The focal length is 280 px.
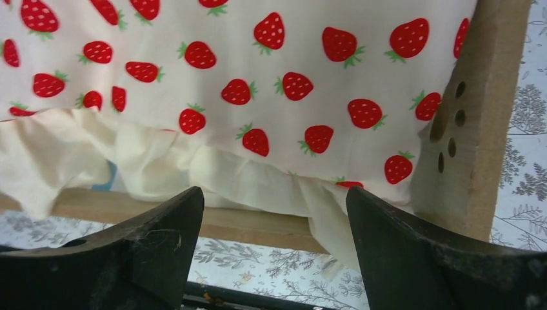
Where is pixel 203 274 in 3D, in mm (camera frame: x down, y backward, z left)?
(147, -351, 92)

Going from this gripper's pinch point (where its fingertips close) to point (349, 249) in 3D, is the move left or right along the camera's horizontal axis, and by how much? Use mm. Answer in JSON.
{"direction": "right", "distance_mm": 44}

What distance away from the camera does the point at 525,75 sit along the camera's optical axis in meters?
0.25

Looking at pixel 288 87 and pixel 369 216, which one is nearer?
pixel 369 216

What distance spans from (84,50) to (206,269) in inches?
11.01

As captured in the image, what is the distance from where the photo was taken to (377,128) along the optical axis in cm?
14.5

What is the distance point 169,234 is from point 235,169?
88mm

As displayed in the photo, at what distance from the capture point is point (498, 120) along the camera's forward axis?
129mm

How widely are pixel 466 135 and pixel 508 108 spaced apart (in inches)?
0.88

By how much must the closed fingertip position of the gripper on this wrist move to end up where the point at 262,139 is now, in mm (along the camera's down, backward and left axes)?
(-30, -16, 7)

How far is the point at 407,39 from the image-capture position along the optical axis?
126 millimetres

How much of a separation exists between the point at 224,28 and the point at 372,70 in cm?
7.8

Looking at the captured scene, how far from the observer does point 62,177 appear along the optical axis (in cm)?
20.9

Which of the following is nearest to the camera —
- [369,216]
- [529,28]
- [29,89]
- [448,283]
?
[448,283]

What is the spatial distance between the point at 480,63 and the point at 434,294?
122 millimetres

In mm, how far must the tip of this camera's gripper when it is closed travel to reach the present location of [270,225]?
53

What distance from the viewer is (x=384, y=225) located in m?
0.10

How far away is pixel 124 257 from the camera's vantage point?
72 millimetres

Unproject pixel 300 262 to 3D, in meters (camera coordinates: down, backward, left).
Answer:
(0.120, -0.321, -0.028)

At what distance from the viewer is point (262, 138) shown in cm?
16.6

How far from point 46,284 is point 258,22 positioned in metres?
0.13

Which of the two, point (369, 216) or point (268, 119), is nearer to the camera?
point (369, 216)

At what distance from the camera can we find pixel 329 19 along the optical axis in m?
0.13

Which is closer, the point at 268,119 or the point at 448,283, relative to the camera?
the point at 448,283

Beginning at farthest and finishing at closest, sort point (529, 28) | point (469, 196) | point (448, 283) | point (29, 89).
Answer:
point (529, 28)
point (29, 89)
point (469, 196)
point (448, 283)

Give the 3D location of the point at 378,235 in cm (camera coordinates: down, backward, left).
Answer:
(2.8, -10.2, -3.8)

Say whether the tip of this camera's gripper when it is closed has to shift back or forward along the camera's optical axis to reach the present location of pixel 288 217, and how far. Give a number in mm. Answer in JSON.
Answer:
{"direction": "forward", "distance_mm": 49}
